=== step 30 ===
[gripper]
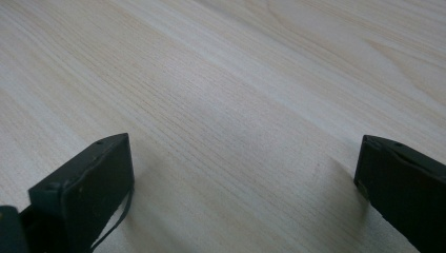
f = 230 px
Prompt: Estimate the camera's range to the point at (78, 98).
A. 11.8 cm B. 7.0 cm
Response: A. 11.8 cm

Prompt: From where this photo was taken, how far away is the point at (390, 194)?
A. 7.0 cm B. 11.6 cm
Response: A. 7.0 cm

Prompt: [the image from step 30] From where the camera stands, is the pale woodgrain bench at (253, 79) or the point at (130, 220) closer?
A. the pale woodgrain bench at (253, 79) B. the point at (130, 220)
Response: B. the point at (130, 220)

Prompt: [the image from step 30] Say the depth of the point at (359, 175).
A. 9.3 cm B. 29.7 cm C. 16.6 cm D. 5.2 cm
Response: A. 9.3 cm

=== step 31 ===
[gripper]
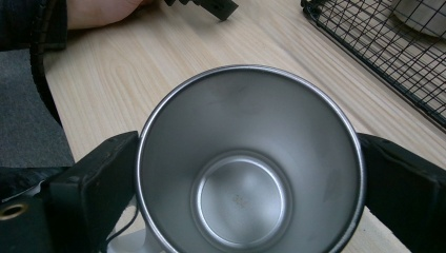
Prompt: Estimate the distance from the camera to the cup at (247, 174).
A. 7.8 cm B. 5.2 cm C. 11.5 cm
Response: C. 11.5 cm

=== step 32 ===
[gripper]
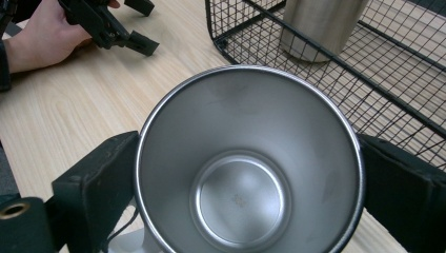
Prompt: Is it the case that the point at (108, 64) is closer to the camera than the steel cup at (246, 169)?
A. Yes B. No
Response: B. No

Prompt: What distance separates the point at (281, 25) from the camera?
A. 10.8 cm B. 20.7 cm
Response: B. 20.7 cm

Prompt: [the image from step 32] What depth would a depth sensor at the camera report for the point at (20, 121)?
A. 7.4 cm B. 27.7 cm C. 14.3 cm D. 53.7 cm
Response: B. 27.7 cm

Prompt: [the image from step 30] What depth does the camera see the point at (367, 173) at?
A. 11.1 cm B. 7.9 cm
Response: B. 7.9 cm

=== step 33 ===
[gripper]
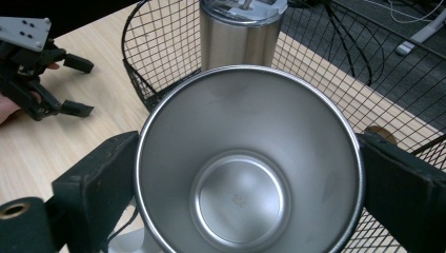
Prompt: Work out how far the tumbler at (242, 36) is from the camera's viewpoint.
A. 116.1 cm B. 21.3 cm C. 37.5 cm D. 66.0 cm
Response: B. 21.3 cm

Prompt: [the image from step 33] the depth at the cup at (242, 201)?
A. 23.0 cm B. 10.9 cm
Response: B. 10.9 cm

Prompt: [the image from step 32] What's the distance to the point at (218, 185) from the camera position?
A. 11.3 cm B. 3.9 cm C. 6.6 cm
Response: A. 11.3 cm

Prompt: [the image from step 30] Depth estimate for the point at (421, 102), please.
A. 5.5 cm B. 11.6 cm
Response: B. 11.6 cm

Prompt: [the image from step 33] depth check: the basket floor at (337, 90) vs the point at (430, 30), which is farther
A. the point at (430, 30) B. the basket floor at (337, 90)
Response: A. the point at (430, 30)

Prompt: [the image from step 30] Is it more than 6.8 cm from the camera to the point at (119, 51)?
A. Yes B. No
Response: A. Yes

